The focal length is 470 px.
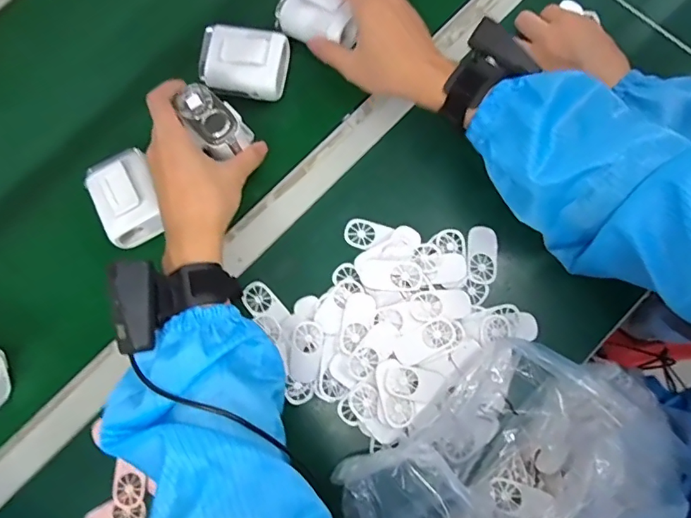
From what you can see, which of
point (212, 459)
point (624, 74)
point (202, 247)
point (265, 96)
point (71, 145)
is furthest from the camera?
point (71, 145)

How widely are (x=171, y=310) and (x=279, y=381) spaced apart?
10.1 centimetres

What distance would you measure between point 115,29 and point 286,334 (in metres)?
0.486

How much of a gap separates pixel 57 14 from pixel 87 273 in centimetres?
34.0

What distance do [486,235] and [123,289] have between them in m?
0.330

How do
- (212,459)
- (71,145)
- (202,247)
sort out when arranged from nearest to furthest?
(212,459) → (202,247) → (71,145)

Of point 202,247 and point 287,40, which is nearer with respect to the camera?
point 202,247

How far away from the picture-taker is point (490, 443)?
434 mm

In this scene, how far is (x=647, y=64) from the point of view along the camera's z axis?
20.99 inches

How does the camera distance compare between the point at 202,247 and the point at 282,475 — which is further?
the point at 202,247

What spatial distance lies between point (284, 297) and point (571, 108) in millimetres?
304

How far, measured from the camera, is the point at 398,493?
0.385 metres

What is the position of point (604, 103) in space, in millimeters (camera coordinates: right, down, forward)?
(205, -123, 372)

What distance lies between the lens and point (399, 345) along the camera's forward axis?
434 mm

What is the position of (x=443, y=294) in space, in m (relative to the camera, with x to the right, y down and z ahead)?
(0.093, 0.034, 0.449)

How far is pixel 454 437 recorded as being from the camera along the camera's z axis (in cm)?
42.5

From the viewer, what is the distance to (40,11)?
0.597 meters

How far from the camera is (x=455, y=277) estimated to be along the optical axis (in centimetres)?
45.7

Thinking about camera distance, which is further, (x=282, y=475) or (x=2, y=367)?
(x=2, y=367)

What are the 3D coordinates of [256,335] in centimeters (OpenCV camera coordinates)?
(-7.0, 6.1, 37.5)

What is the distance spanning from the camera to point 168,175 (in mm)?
395

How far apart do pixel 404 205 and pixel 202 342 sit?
256 millimetres

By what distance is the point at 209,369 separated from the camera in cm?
33.3
